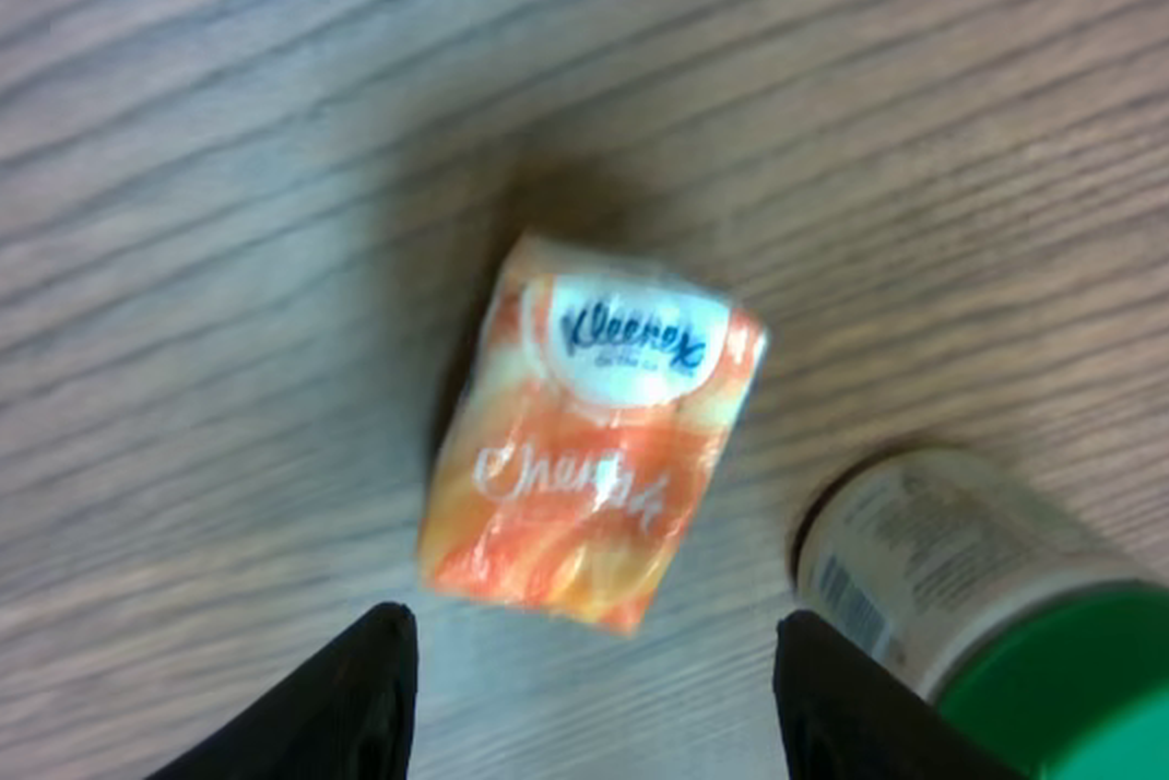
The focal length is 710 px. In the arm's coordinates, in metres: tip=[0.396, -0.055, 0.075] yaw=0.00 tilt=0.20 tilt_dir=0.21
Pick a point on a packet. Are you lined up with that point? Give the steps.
Packet: at (621, 352)
Where the gripper would land: (557, 478)
Gap right in the image ≈ 0.012 m
Gap up in the image ≈ 0.025 m
Image right, in the arm's axes = (cos(yaw), sin(yaw)) = (cos(0.00), sin(0.00)) = (1.000, 0.000)
Image up, in the arm's axes = (-sin(yaw), cos(yaw)) = (0.000, 1.000)
Move = gap right × image right + gap up × image up = 0.012 × (1.000, 0.000) + 0.025 × (0.000, 1.000) = (0.012, 0.025) m
Target = tip + move = (0.396, -0.055) + (0.012, 0.025) = (0.408, -0.030) m
Length of the move = √(0.012² + 0.025²) = 0.028 m
Lined up (within 0.02 m)? 0.028 ≥ 0.02, so no
